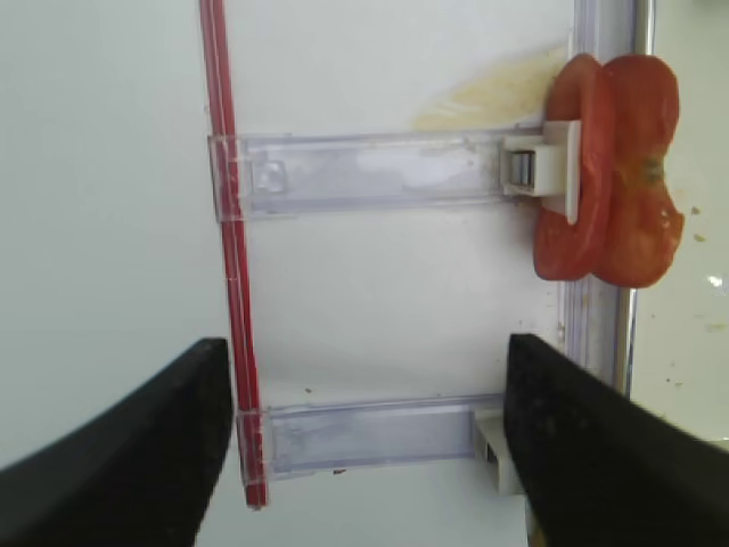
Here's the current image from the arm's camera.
**If I'm looking through this camera, how far away is point (376, 172)?
A: 746 mm
B: 443 mm
C: 263 mm
D: 156 mm**
C

**distance from camera to point (390, 519)?
A: 218 mm
B: 156 mm
C: 306 mm**
C

**How far is point (358, 203) from where the picture was taken?
A: 266 mm
B: 432 mm
C: 164 mm
D: 702 mm**
A

**Say the depth of point (653, 60).
A: 60 mm
B: 398 mm
C: 113 mm
D: 212 mm**
D

